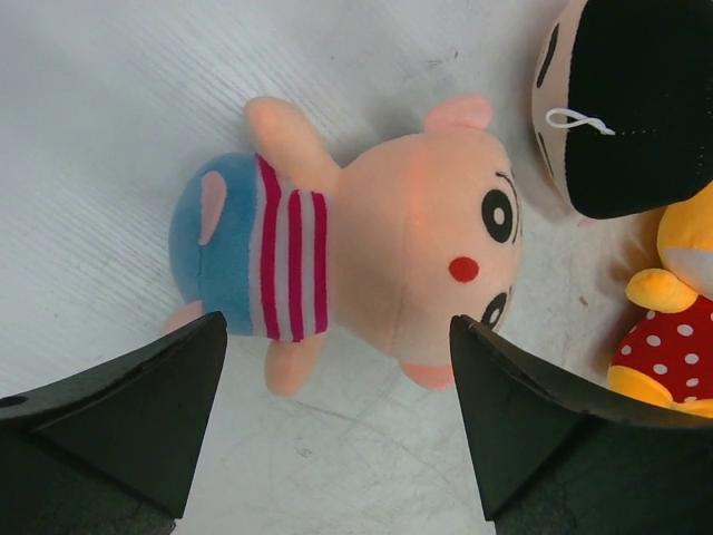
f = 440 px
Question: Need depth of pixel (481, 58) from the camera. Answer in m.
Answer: 0.257 metres

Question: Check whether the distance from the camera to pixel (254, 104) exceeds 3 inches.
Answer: Yes

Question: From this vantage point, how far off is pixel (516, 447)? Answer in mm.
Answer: 89 millimetres

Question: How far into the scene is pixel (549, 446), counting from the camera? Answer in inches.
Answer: 2.9 inches

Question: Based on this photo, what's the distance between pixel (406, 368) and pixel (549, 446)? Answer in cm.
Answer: 15.1 centimetres

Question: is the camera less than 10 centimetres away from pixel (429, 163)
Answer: No

